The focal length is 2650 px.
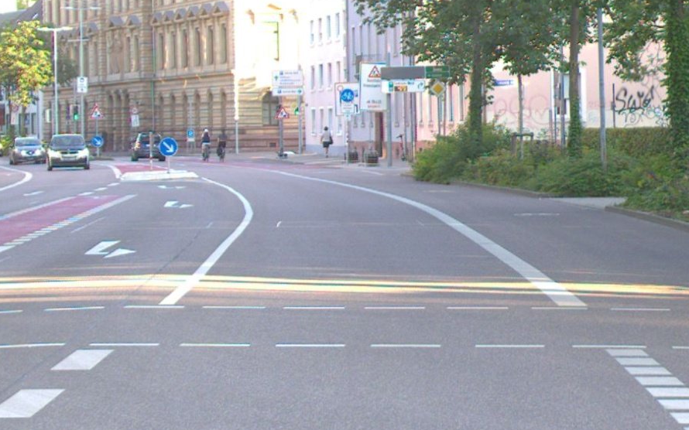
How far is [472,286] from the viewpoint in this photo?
2541 cm

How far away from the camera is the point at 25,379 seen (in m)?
16.1

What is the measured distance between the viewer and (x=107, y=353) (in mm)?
18000

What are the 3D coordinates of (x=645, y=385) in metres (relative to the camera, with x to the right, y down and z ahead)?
(1.77, 1.00, 15.63)

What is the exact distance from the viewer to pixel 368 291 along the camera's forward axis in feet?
81.1

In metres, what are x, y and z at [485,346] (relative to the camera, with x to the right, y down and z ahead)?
(0.99, 0.91, 18.54)

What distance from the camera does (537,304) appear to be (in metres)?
22.8

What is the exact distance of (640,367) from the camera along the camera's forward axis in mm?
16794

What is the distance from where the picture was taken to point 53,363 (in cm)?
1727

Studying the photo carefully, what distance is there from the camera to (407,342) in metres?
18.9

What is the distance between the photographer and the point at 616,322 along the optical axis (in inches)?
818
